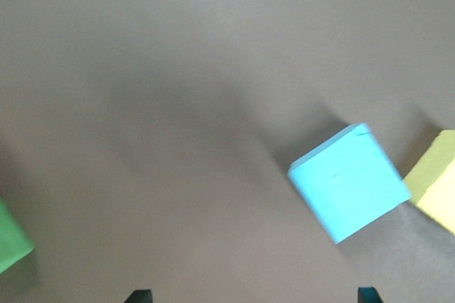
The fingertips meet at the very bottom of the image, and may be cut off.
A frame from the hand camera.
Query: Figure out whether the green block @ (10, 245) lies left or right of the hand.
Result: Left
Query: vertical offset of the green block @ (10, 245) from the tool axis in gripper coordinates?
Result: Down by 1.0 inches
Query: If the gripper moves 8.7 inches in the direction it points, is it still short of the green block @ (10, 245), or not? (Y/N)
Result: N
